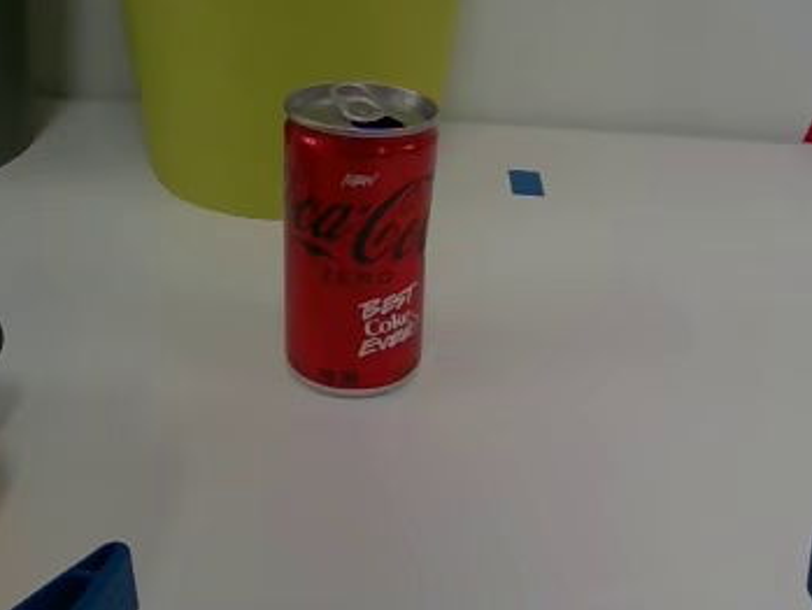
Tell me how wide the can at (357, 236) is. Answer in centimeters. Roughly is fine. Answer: 5 centimeters.
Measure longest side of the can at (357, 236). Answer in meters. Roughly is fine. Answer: 0.11 meters.
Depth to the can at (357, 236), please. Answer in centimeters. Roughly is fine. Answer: 30 centimeters.
